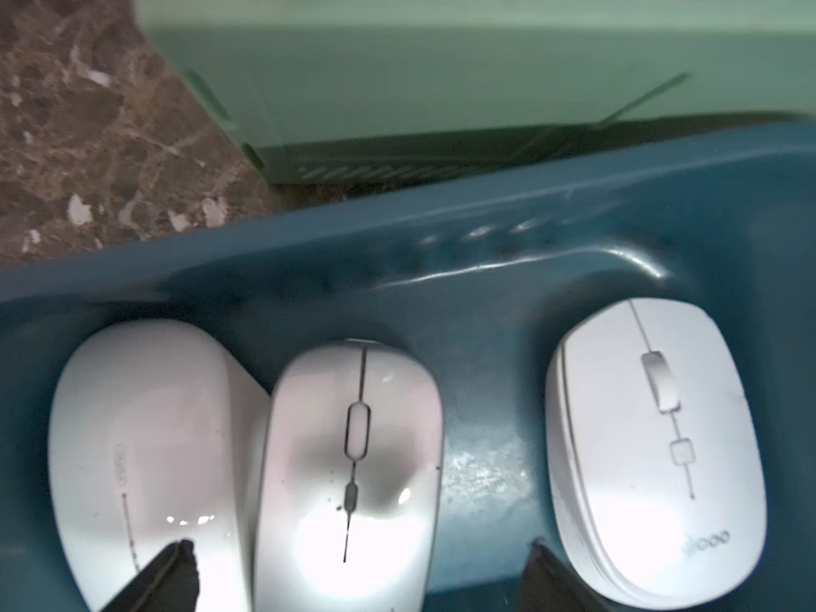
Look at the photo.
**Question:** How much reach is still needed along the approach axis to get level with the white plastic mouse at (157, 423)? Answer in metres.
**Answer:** 0.030 metres

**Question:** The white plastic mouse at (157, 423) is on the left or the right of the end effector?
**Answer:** Left

